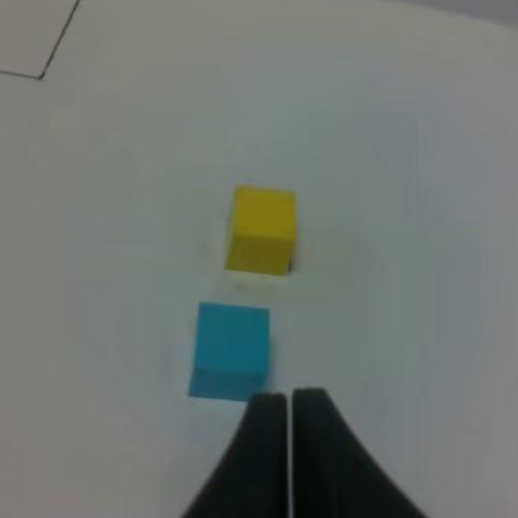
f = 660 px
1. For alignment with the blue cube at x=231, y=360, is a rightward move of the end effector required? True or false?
False
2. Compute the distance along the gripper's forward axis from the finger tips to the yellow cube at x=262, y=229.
11.2 in ahead.
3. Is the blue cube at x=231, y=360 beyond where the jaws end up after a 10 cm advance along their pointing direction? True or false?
True
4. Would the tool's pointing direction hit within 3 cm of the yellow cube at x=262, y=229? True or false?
False
